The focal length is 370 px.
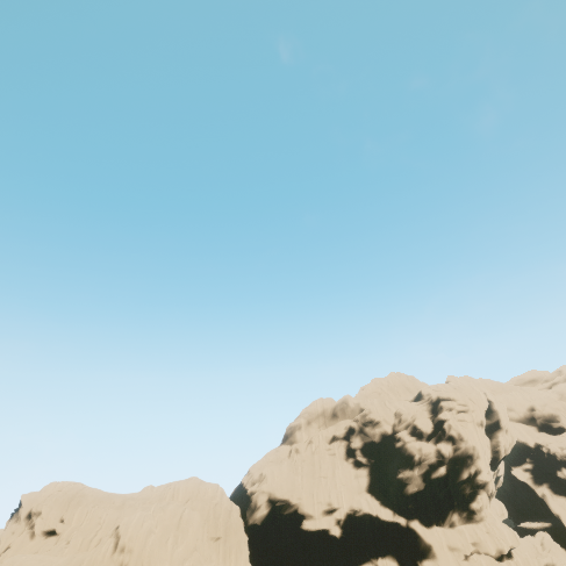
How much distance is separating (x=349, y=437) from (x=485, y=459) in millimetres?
19485

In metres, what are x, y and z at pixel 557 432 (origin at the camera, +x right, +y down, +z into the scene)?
(48.16, 27.03, 66.14)

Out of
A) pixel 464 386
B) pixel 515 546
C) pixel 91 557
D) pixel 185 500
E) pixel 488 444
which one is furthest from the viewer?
pixel 464 386

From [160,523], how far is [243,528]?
13898 millimetres

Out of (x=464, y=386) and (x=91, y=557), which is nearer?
(x=91, y=557)

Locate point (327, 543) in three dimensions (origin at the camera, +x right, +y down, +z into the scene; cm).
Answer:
(590, 3571, 4851)

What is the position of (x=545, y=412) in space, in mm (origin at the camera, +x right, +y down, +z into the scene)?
(48523, 24574, 69767)

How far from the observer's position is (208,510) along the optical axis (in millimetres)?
49155

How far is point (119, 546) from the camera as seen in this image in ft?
121

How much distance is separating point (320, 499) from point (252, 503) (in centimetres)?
1001

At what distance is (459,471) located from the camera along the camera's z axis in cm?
4805

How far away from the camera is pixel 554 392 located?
73.8 m

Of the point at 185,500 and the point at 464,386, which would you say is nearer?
the point at 185,500

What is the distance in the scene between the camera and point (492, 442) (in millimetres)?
54365

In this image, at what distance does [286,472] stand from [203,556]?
1695 cm

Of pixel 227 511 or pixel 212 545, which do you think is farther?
pixel 227 511

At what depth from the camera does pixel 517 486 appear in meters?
62.2

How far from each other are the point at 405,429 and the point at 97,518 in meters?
43.8

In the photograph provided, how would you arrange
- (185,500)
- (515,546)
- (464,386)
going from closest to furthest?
(515,546) → (185,500) → (464,386)

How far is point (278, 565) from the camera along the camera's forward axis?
49.0 meters

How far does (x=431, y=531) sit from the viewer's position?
45.4 metres

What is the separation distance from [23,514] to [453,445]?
184ft

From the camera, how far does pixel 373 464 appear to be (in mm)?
55855
